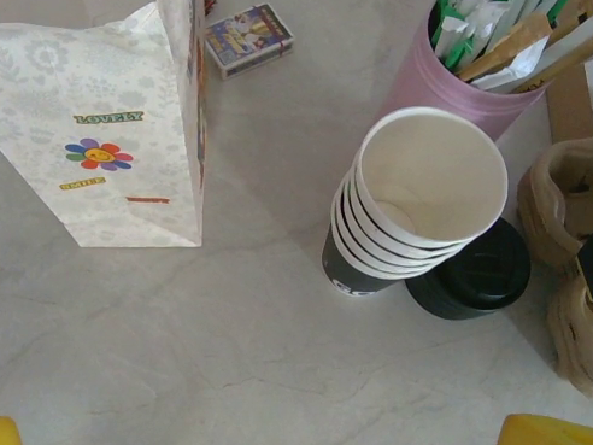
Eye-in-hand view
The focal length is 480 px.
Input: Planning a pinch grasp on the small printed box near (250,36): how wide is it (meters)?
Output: About 0.086 m.
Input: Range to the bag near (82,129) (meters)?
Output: About 0.260 m.
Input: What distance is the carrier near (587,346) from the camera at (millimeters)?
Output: About 349 mm.
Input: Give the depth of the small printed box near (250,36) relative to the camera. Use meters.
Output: About 0.496 m.
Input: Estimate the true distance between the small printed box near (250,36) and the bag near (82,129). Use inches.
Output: About 11.9 in.
